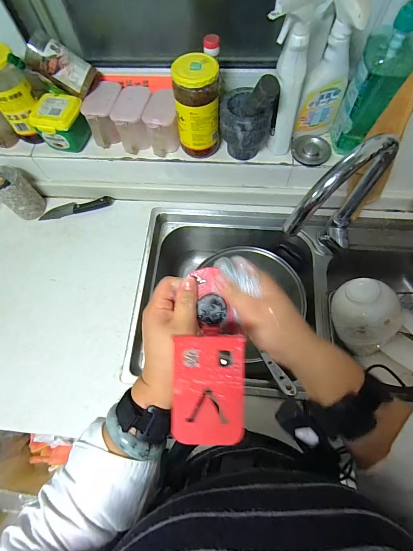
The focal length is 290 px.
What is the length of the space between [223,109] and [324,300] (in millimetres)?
457

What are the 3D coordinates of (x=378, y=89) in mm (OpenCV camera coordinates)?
(314, -339, 537)

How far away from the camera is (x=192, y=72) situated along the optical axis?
1.665 ft

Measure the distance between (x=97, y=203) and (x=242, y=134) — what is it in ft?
1.40

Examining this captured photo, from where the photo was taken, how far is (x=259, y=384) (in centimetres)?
60.7

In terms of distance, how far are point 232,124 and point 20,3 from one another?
1.579 ft

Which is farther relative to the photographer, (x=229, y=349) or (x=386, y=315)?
(x=386, y=315)

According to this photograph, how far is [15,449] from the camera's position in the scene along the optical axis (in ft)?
2.24

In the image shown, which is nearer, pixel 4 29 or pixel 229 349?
pixel 229 349

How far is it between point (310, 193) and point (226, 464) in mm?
361

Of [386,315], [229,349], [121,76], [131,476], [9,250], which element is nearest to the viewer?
[229,349]

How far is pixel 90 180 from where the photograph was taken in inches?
30.85

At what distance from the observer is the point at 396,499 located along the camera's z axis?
25.5cm

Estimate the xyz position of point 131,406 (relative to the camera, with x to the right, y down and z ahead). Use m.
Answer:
(-0.074, 0.129, 0.291)

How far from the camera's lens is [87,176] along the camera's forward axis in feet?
2.54

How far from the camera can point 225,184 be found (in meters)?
0.75

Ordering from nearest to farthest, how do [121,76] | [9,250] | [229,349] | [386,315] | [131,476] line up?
1. [229,349]
2. [131,476]
3. [386,315]
4. [121,76]
5. [9,250]

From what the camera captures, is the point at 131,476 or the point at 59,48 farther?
the point at 59,48

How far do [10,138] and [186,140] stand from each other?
0.43 m

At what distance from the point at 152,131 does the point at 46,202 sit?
1.337 ft

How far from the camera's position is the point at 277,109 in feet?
1.86

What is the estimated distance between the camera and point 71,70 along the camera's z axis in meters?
0.60

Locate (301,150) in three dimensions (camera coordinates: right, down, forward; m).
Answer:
(0.205, -0.271, 0.637)
